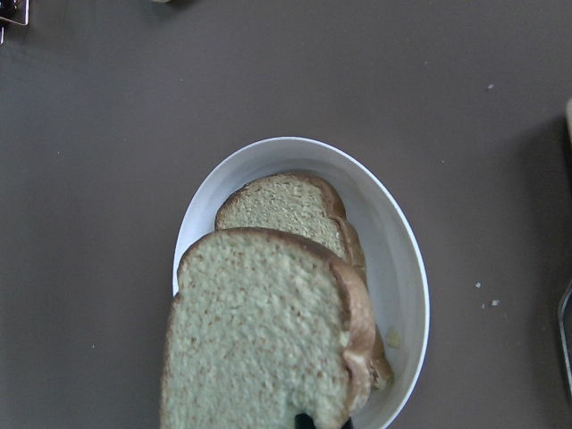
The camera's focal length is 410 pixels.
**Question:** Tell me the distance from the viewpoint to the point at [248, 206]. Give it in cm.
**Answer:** 29.5 centimetres

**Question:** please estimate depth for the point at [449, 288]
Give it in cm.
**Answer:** 23.3 centimetres

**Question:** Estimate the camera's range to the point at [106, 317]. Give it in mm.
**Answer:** 434 millimetres

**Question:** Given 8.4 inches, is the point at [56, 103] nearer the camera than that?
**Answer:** no

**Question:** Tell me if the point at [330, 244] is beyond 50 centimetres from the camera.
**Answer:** no

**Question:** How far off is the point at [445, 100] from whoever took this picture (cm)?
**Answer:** 23.5 centimetres

